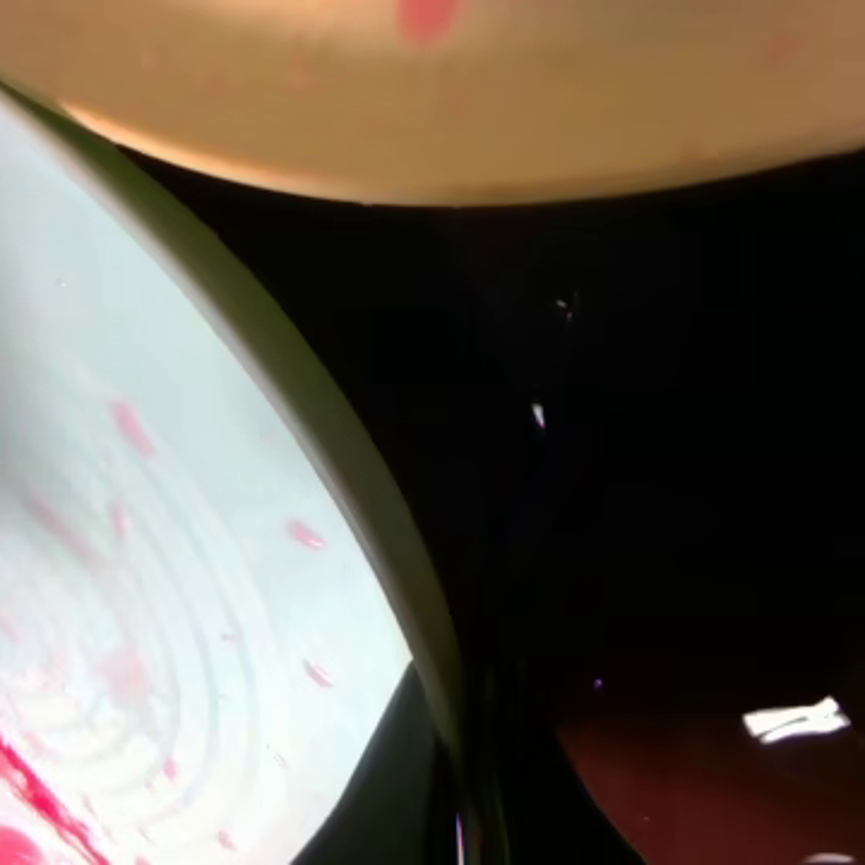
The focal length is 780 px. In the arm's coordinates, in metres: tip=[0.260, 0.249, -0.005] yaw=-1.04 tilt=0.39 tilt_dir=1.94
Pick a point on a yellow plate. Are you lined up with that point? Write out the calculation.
Yellow plate: pixel (366, 99)
Spot straight below the gripper: (465, 673)
Gap right in the image: about -0.010 m
Gap up in the image: about 0.068 m
Image right, in the arm's axes = (cos(yaw), sin(yaw)) = (cos(-1.04), sin(-1.04)) = (0.506, -0.862)
Image up, in the arm's axes = (-sin(yaw), cos(yaw)) = (0.862, 0.506)
Move = gap right * image right + gap up * image up = -0.010 * (0.506, -0.862) + 0.068 * (0.862, 0.506) = (0.054, 0.043) m
Target = tip + move = (0.260, 0.249) + (0.054, 0.043) = (0.314, 0.292) m
Length of the move = sqrt(0.054^2 + 0.043^2) = 0.069 m
Lined up (within 0.02 m)? 0.069 >= 0.02, so no
